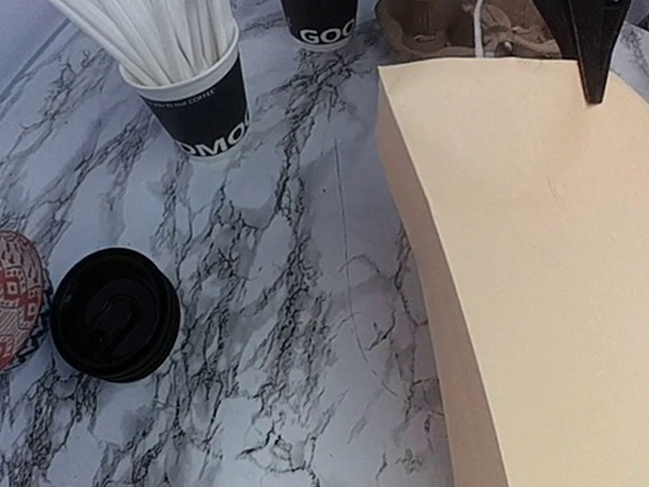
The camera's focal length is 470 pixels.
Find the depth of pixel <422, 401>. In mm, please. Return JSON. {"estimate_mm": 294}
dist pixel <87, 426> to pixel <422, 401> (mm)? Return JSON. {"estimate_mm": 245}
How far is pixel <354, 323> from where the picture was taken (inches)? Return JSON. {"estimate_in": 12.6}
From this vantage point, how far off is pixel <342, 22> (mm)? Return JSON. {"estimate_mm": 403}
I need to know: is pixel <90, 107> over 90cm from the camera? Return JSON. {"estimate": false}
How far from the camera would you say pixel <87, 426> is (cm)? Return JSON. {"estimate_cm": 29.8}
